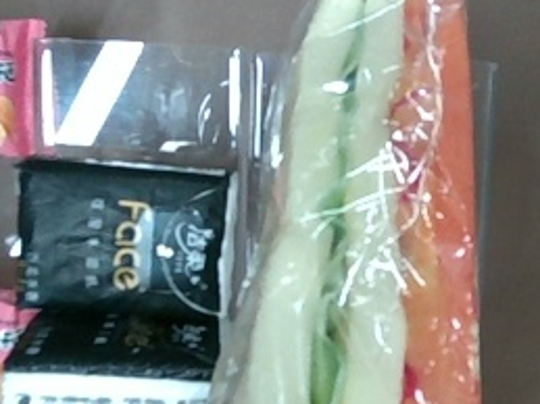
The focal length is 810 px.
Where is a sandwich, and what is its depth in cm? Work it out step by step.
Position in the image: (359, 361)
Endpoints: (267, 230), (474, 226)
Size in pixels = sqrt((474 - 267)^2 + (230 - 226)^2) = 207 px
Real size ≈ 5.6 cm
Depth = focal length * real size / size in pixels = 810 * 5.6 / 207 = 21.9 cm
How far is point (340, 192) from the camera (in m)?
0.210
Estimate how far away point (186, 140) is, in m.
0.388
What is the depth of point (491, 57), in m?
0.403
